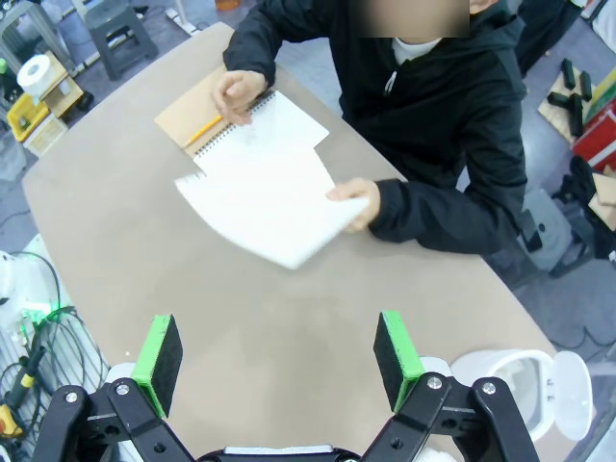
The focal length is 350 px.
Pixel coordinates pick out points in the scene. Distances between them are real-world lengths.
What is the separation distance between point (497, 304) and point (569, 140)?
1829 mm

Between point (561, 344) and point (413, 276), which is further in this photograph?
point (561, 344)

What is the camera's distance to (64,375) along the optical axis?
61.3cm

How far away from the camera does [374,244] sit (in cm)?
55.3

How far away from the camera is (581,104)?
1.60m

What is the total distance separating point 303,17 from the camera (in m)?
0.60

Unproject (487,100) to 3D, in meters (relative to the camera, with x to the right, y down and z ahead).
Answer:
(0.273, -0.212, 0.458)

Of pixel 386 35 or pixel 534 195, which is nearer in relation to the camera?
pixel 386 35

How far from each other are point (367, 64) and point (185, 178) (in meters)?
0.39

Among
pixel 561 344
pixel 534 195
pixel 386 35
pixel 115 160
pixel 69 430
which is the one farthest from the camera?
pixel 561 344

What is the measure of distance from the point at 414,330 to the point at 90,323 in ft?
1.78

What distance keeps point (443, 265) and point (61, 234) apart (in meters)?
0.70

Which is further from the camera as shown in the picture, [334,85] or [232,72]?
[334,85]

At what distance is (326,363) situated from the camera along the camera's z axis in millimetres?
503

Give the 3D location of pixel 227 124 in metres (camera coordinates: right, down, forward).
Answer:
(-0.151, -0.212, 0.612)

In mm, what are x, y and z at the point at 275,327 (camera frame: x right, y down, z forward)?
(-51, 134, 518)

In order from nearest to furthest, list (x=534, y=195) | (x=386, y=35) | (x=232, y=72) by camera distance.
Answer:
(x=386, y=35) → (x=232, y=72) → (x=534, y=195)

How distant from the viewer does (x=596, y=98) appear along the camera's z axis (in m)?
1.70

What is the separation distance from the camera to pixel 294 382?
0.49 metres

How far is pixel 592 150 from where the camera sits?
1.47m

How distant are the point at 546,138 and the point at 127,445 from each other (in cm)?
231.1

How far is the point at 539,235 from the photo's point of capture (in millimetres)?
1062

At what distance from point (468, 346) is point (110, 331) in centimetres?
59.4
